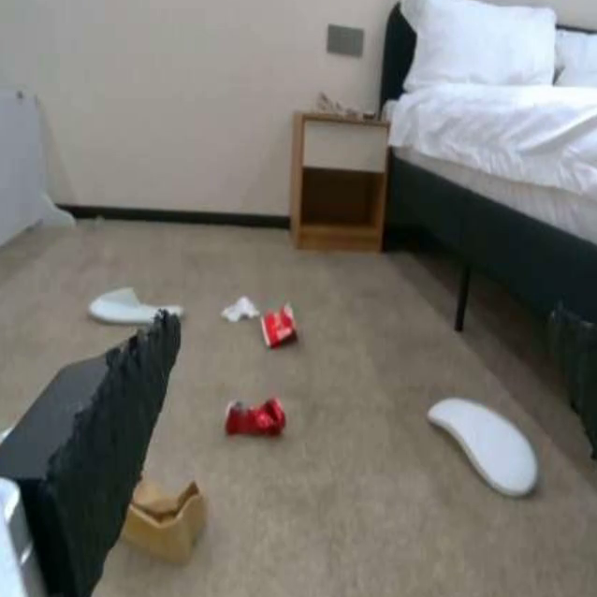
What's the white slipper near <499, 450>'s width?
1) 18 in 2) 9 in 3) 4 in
3
